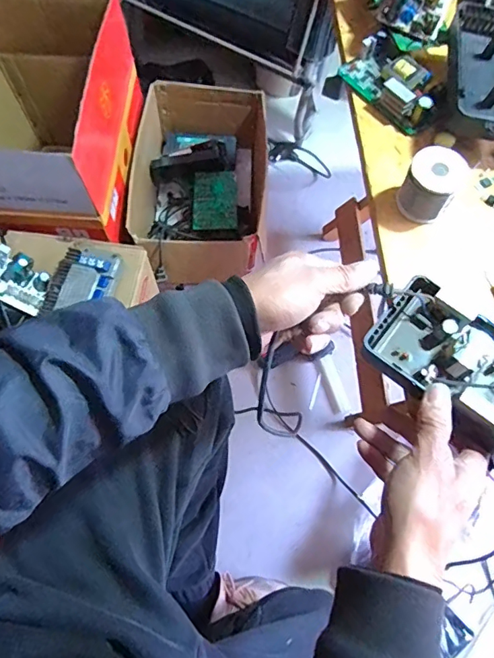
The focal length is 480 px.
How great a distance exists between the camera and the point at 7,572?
453 millimetres

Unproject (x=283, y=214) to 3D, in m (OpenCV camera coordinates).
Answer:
(0.090, -0.286, 1.198)

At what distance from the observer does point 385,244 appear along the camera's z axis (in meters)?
0.485

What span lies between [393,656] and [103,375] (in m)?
0.250

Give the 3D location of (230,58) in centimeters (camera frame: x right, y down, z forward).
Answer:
(-4.0, -66.2, 117.3)

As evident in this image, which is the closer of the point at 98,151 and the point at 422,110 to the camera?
the point at 422,110

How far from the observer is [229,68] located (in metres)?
1.183

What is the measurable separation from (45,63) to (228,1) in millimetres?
394

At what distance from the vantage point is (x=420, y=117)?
0.515m

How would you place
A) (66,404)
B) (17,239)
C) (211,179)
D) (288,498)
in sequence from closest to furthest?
(66,404) < (17,239) < (288,498) < (211,179)

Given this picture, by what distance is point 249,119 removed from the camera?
109.2cm

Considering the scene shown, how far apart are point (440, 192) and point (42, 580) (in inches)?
20.44

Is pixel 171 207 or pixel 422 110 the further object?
pixel 171 207

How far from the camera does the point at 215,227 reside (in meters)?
0.974

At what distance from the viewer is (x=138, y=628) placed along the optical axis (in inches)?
18.09

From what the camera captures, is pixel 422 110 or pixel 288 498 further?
pixel 288 498

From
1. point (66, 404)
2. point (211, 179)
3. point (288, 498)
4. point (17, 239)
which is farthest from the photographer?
point (211, 179)

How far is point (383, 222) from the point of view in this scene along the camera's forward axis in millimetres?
492

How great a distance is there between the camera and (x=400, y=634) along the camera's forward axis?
0.973 feet

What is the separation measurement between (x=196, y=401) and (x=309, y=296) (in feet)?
0.767

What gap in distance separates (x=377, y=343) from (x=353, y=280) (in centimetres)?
6.3

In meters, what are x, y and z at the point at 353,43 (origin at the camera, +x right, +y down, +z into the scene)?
(0.131, -0.351, 0.588)

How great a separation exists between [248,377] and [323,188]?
1.641 feet
